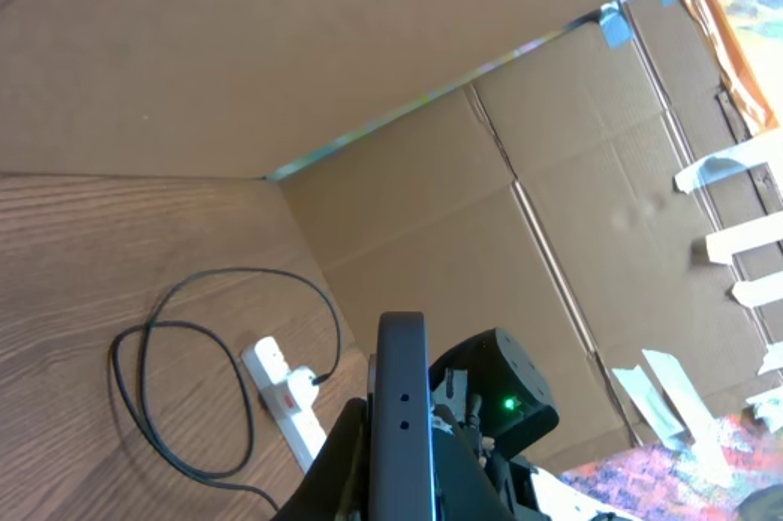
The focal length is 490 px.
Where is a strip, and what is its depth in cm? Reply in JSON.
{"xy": [647, 398], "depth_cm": 95.5}
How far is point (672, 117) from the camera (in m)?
0.89
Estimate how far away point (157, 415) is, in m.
0.47
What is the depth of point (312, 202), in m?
1.01
